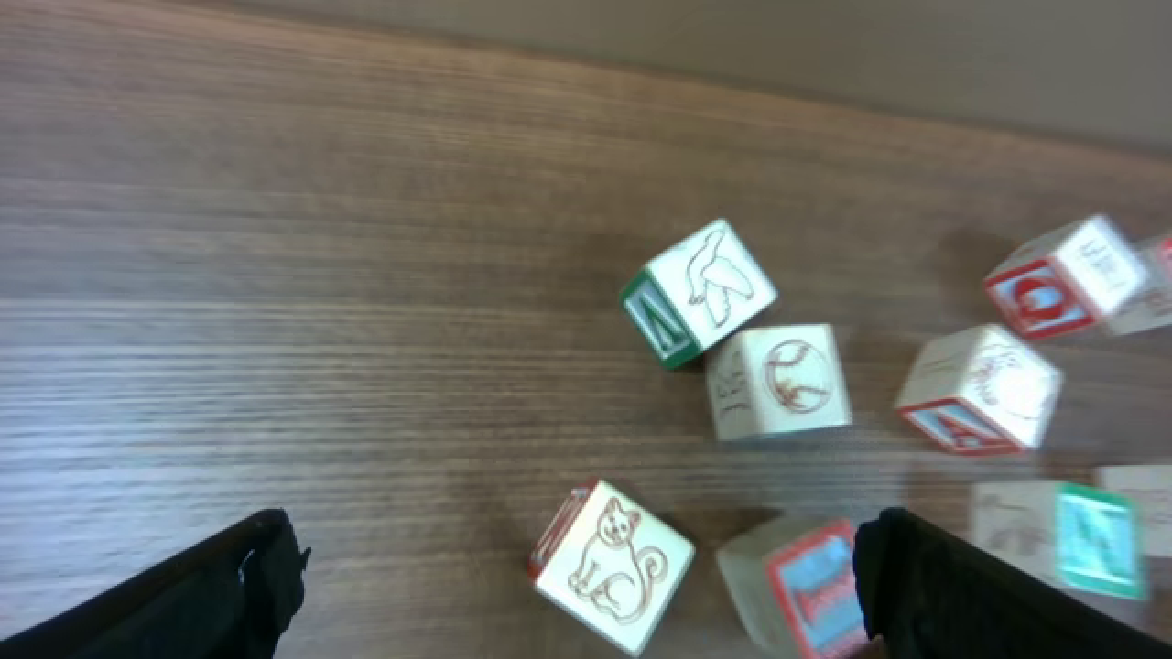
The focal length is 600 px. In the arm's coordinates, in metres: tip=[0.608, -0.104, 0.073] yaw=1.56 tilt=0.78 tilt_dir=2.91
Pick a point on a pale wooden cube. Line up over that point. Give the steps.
Pale wooden cube: pixel (612, 557)
Where the gripper would land: (525, 527)
Gap right in the picture ≈ 0.018 m
Gap up in the picture ≈ -0.007 m
Picture right, in the arm's axes = (cos(yaw), sin(yaw)) = (cos(1.56), sin(1.56)) = (0.011, 1.000)
Picture up, in the arm's axes = (-sin(yaw), cos(yaw)) = (-1.000, 0.011)
Move = gap right * picture right + gap up * picture up = 0.018 * (0.011, 1.000) + (-0.007) * (-1.000, 0.011) = (0.007, 0.018) m
Goal = tip + move = (0.608, -0.104) + (0.007, 0.018) = (0.615, -0.086) m
Distance to move = sqrt(0.007^2 + 0.018^2) = 0.019 m
Lined up before moving (within 0.02 m)? 0.019 < 0.02, so yes
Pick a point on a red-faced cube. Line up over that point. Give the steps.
Red-faced cube: pixel (1064, 282)
Where the gripper would land: (525, 527)
Gap right in the picture ≈ 0.182 m
Gap up in the picture ≈ 0.083 m
Picture right, in the arm's axes = (cos(yaw), sin(yaw)) = (cos(1.56), sin(1.56)) = (0.011, 1.000)
Picture up, in the arm's axes = (-sin(yaw), cos(yaw)) = (-1.000, 0.011)
Move = gap right * picture right + gap up * picture up = 0.182 * (0.011, 1.000) + 0.083 * (-1.000, 0.011) = (-0.081, 0.183) m
Goal = tip + move = (0.608, -0.104) + (-0.081, 0.183) = (0.527, 0.079) m
Distance to move = sqrt((-0.081)^2 + 0.183^2) = 0.200 m
Lined up before moving (within 0.02 m)? 0.200 >= 0.02, so no
